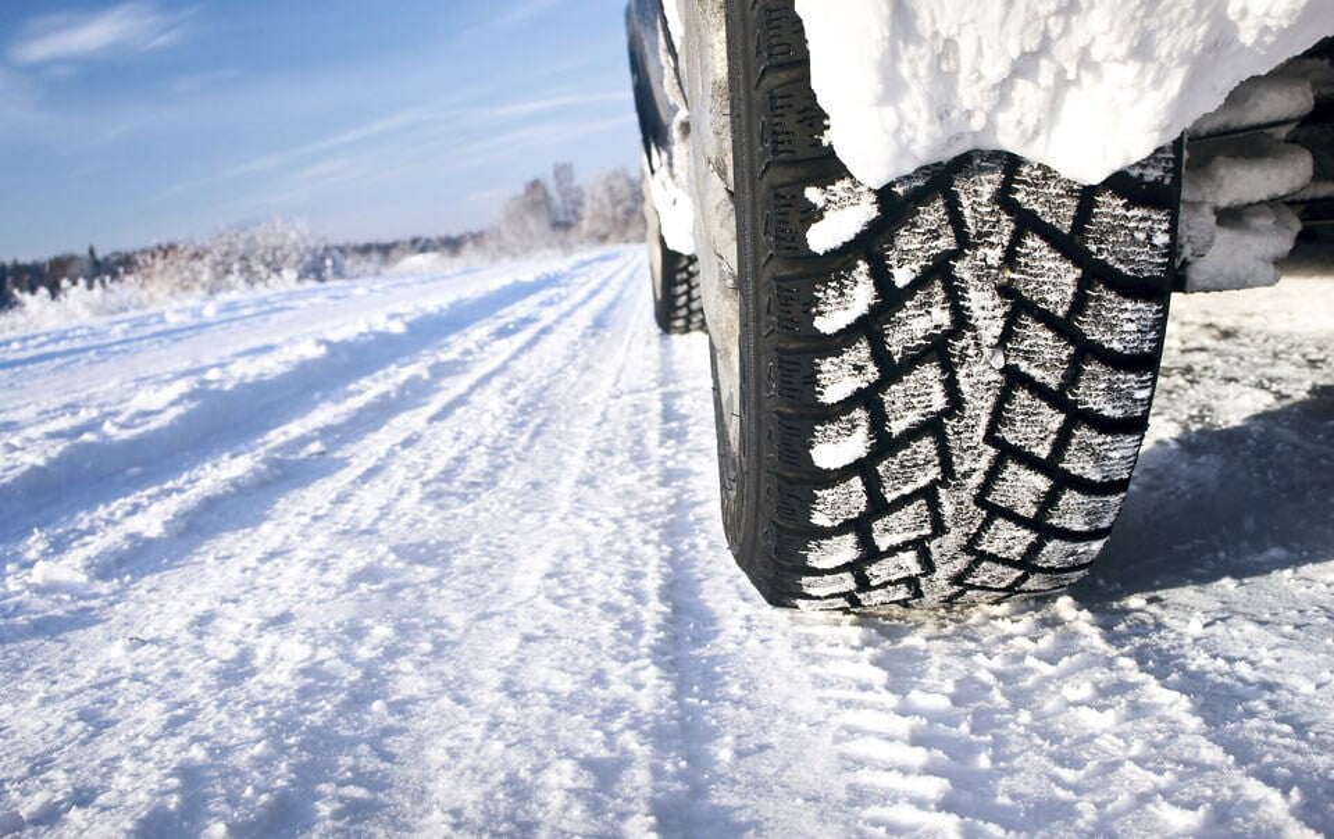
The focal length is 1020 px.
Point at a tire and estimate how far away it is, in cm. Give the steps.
Position in the image: (671, 279)
Edges: (645, 174), (687, 331)
Size in the image = √((687 − 645)² + (331 − 174)²) = 163 px
Actual size ≈ 42.0 cm
Depth = focal length × actual size ÷ size in the image = 1020 × 42.0 ÷ 163 = 262.8 cm
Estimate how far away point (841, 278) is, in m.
0.709
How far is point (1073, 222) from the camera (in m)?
0.697
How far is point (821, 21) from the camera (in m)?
0.662
